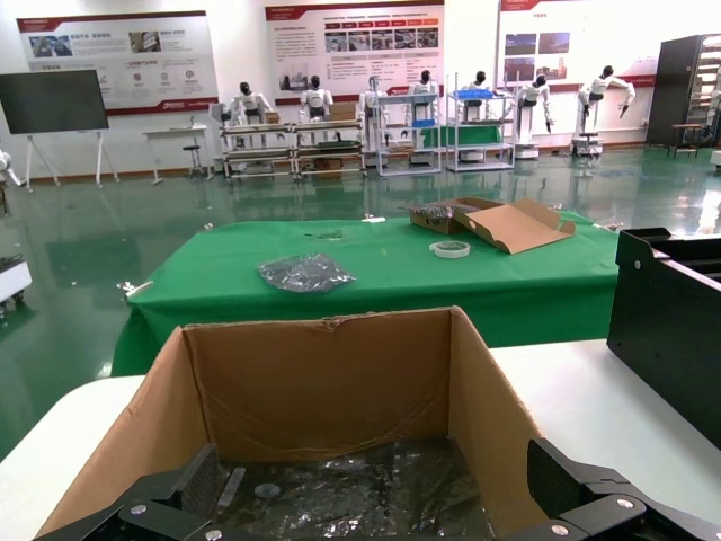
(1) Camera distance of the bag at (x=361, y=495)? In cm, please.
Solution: 37.8 cm.
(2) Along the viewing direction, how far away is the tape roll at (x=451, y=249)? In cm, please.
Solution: 107.6 cm.
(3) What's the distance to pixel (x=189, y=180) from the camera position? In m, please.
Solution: 6.583 m.
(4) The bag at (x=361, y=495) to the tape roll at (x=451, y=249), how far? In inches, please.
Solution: 30.4 in.
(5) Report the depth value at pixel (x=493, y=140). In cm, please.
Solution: 632.5 cm.
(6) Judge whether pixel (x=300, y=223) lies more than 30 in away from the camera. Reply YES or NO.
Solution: YES.
